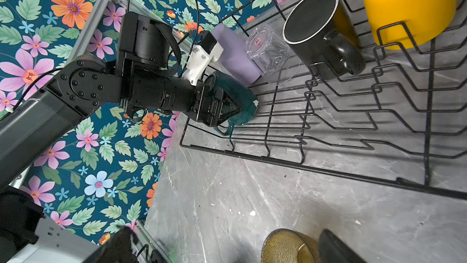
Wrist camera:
If a curtain were drawn across the photo starting from the right edge, would the dish rack located at (x=385, y=126) be hidden before the centre is? Answer in JSON. -> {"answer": "yes"}
Which way, left or right, is the correct direction to pan the camera to centre the dish rack located at (x=385, y=126)? Answer in JSON. -> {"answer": "right"}
Suppose someone pokes the glossy black mug so it slides left in the picture; does it go toward the centre or away from the centre of the frame? Answer in JSON. -> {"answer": "toward the centre"}
